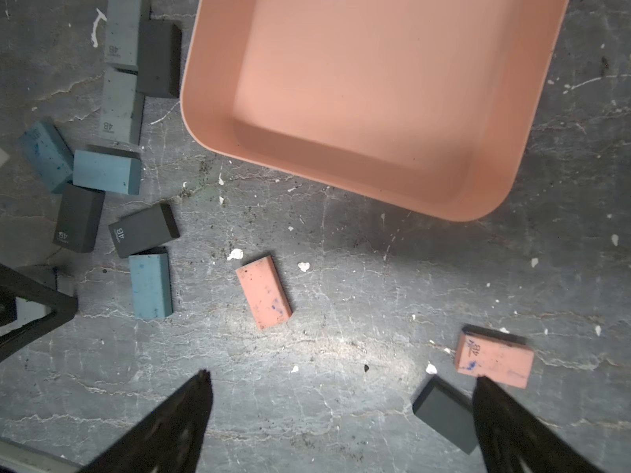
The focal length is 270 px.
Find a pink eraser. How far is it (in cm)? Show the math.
Pixel: (262, 297)
Opposite edges: (246, 299), (282, 285)
Span in pixels = √((282 - 246)² + (299 - 285)²) = 39 px
Real span ≈ 2.7 cm
Distance from the camera = focal length · real span / span in pixels = 270 · 2.7 / 39 = 18.7 cm
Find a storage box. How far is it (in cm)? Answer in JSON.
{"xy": [209, 102], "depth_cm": 16.4}
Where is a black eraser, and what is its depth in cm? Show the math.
Pixel: (443, 414)
Opposite edges: (437, 432), (465, 395)
Span in pixels = √((465 - 437)² + (432 - 395)²) = 46 px
Real span ≈ 3.1 cm
Distance from the camera = focal length · real span / span in pixels = 270 · 3.1 / 46 = 18.2 cm
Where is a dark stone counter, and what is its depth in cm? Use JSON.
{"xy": [594, 253], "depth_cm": 17.6}
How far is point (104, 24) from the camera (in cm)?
19.5
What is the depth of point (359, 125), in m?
0.18
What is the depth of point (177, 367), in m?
0.20
